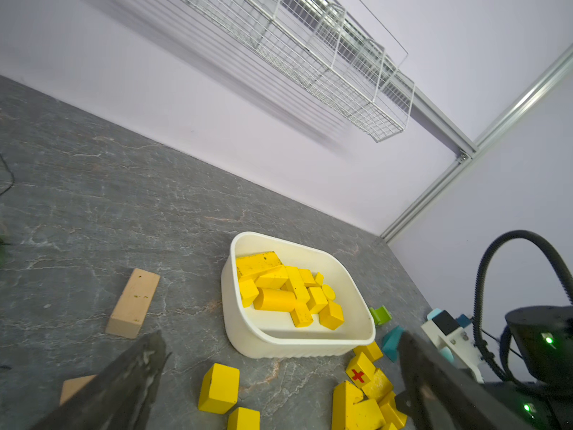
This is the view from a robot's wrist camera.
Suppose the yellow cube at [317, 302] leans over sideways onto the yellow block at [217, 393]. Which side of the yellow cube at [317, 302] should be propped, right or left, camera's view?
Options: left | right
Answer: left
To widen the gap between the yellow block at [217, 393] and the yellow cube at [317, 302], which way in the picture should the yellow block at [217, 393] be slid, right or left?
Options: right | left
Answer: left
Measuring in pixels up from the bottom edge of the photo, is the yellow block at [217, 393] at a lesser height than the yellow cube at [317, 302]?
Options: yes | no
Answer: yes
